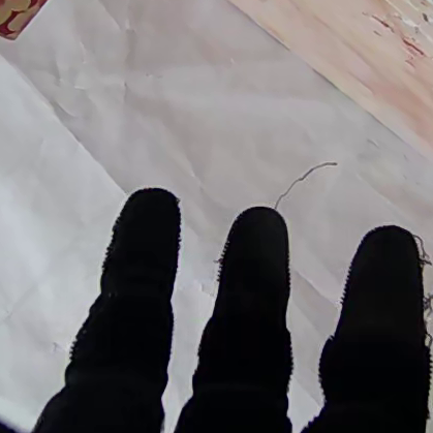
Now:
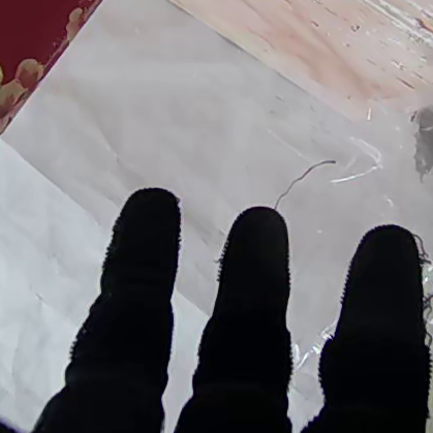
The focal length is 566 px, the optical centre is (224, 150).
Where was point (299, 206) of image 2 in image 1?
hidden
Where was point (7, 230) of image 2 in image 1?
[87, 246]
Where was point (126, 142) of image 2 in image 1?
[212, 171]
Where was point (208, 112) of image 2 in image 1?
[297, 149]
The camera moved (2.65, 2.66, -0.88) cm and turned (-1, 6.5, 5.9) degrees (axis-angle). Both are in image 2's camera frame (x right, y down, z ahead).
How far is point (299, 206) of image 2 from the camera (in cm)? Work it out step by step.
Match in image 1: hidden, so can't triangulate
Depth ~ 59.1 cm
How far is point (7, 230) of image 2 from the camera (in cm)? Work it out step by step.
Match in image 1: (87, 246)
Lens distortion: small
With the camera's turn undone = (87, 246) rotated by (1, -6.5, -5.9) degrees = (28, 256)
Shift in y = 256 - 230 = 26 px
Pixels from centre = 256 - 150 = 106 px
Depth = (focal length * move down - pixels from centre * move ahead) / shift = (566 * 2.66 - 106 * (-0.88)) / 26 = (1505.56 - (-93.28)) / 26 = 1598.84 / 26 = 61.5 cm
